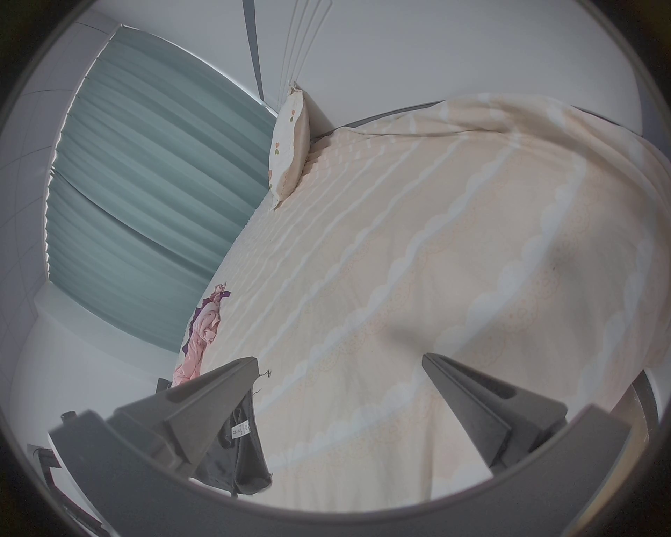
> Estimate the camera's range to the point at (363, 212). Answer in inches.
approx. 9.6 inches
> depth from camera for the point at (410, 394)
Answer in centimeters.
approx. 10.0 centimeters
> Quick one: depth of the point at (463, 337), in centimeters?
approx. 9.5 centimeters
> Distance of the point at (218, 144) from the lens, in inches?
approx. 44.3 inches
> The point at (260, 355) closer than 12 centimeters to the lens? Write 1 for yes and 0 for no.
0
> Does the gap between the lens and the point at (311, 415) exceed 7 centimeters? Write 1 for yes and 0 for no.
1
